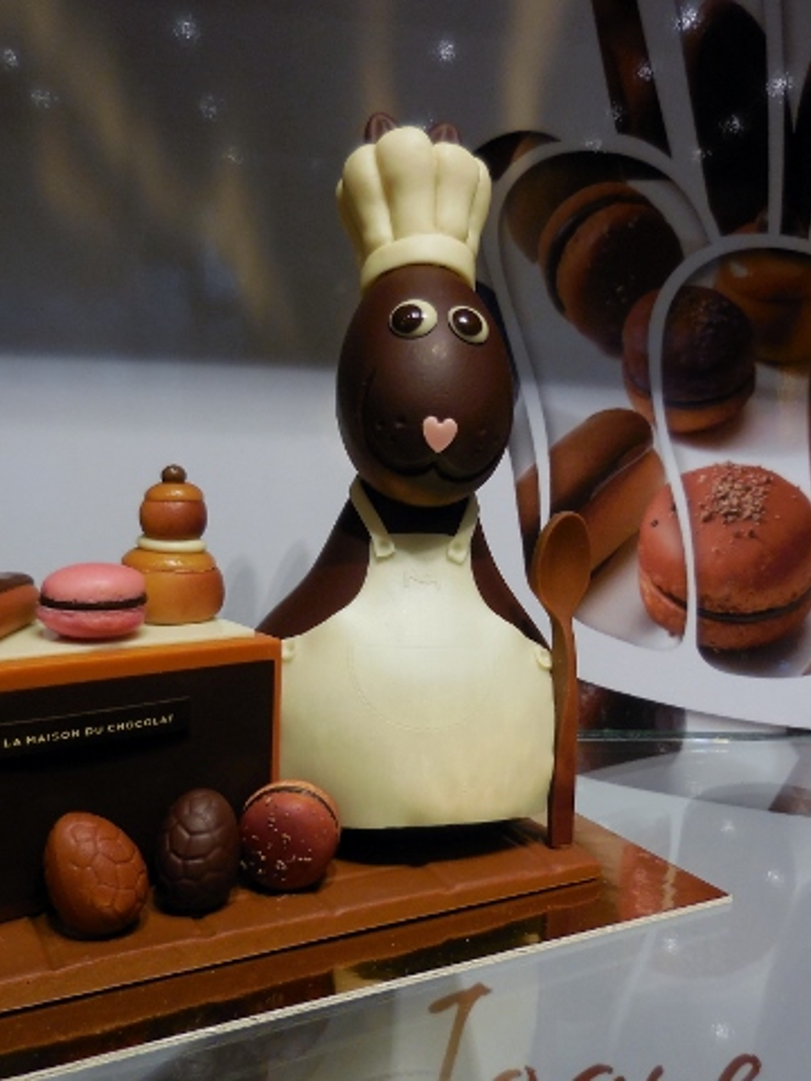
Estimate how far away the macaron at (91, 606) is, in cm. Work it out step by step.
Endpoints: (38, 601), (146, 601)
True span ≈ 4.4 cm
Apparent span = 146 - 38 = 108 px
Focal length ≈ 1040 px
Depth = focal length * true span / apparent span = 1040 * 4.4 / 108 = 42.4 cm
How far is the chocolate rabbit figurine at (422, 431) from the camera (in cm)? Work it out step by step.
Endpoints: (418, 127), (413, 830)
True span ≈ 32.5 cm
Apparent span = sqrt((418 - 413)^2 + (830 - 127)^2) = 703 px
Depth = focal length * true span / apparent span = 1040 * 32.5 / 703 = 48.1 cm
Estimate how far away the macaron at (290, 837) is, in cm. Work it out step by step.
Endpoints: (288, 781), (288, 893)
True span ≈ 4.5 cm
Apparent span = 893 - 781 = 112 px
Depth = focal length * true span / apparent span = 1040 * 4.5 / 112 = 41.8 cm
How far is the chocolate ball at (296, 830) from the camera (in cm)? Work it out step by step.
Endpoints: (288, 781), (288, 893)
True span ≈ 4.5 cm
Apparent span = 893 - 781 = 112 px
Depth = focal length * true span / apparent span = 1040 * 4.5 / 112 = 41.8 cm
